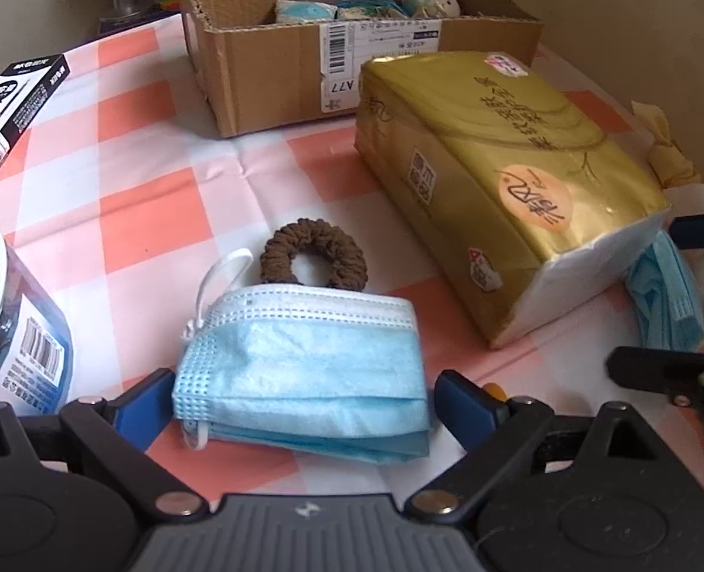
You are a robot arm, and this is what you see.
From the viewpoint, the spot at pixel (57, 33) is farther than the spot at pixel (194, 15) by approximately 24.2 inches.
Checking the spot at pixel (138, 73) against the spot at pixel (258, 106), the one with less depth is the spot at pixel (258, 106).
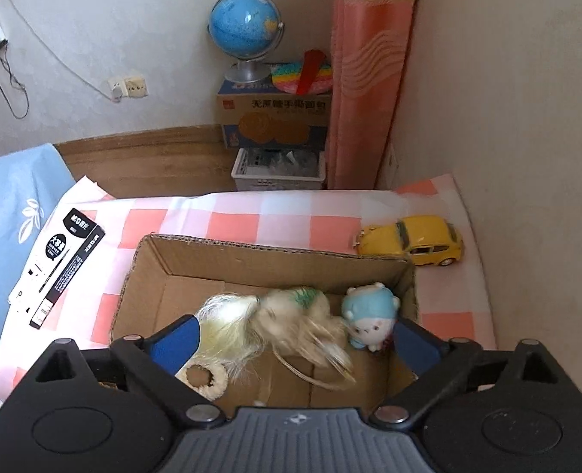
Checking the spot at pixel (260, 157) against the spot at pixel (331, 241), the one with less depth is the spot at pixel (331, 241).
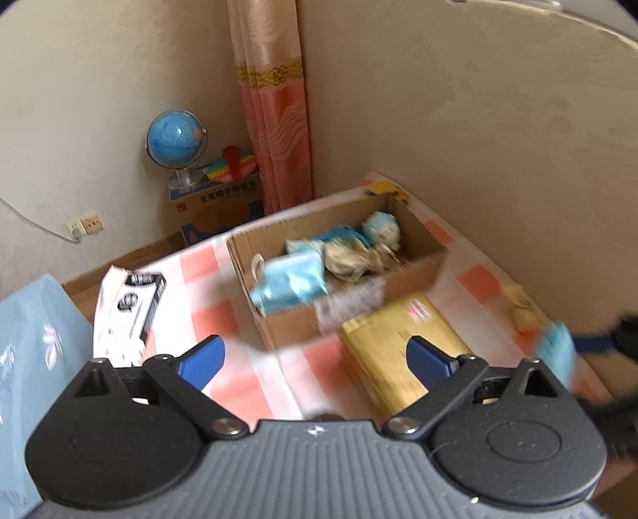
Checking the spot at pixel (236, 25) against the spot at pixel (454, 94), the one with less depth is the spot at pixel (454, 94).
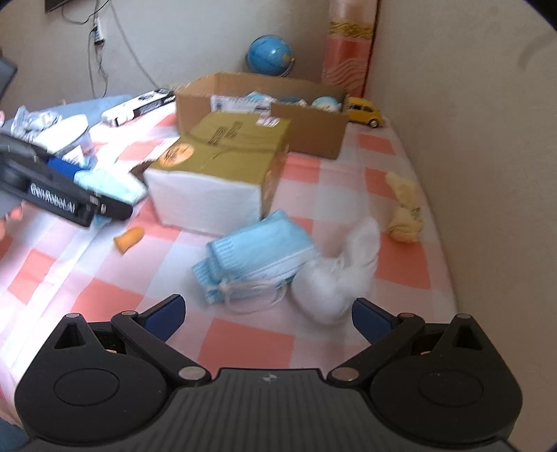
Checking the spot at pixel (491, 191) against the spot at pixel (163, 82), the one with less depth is the spot at pixel (491, 191).
